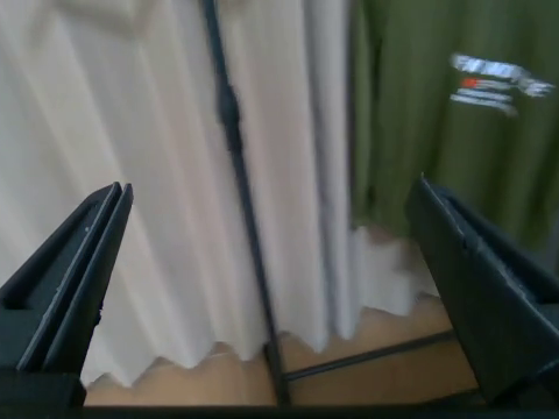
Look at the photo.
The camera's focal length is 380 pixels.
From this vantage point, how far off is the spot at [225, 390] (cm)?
It's 107.5 cm away.
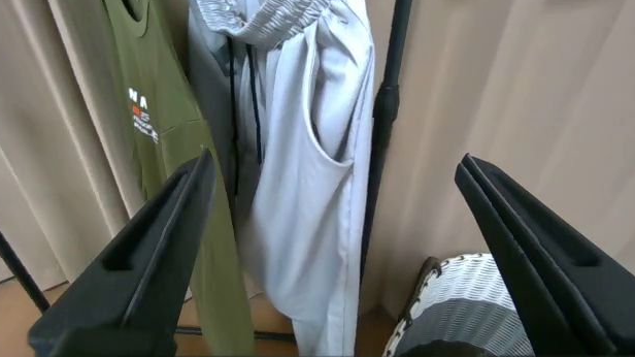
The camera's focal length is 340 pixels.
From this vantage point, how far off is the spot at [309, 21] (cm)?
It's 32.2 cm away.
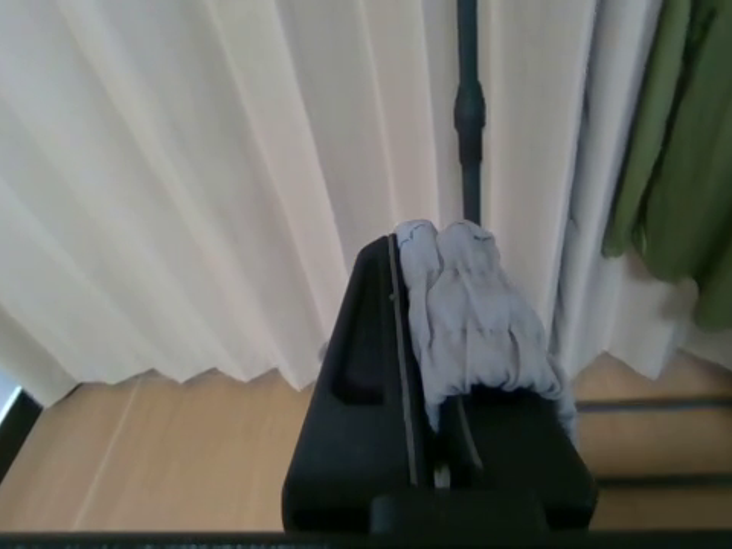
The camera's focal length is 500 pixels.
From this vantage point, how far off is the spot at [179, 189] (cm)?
It's 84.8 cm away.
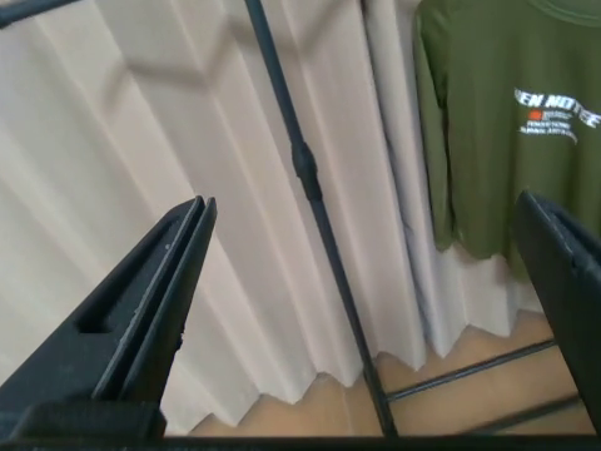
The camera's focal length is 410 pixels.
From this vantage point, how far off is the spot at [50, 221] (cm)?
It's 82.4 cm away.
